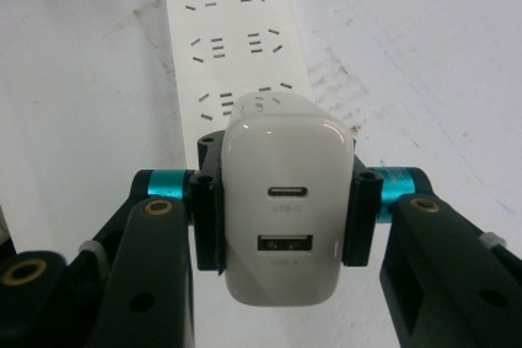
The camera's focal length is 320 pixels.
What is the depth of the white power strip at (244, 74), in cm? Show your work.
Real size ≈ 8.4 cm
Opposite edges: (178, 84), (304, 66)
Size in the image = √((304 − 178)² + (84 − 66)²) = 127 px
Depth = focal length × real size / size in the image = 320 × 8.4 / 127 = 21.2 cm
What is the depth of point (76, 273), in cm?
6.3
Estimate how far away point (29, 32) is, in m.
0.245
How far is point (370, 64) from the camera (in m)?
0.245
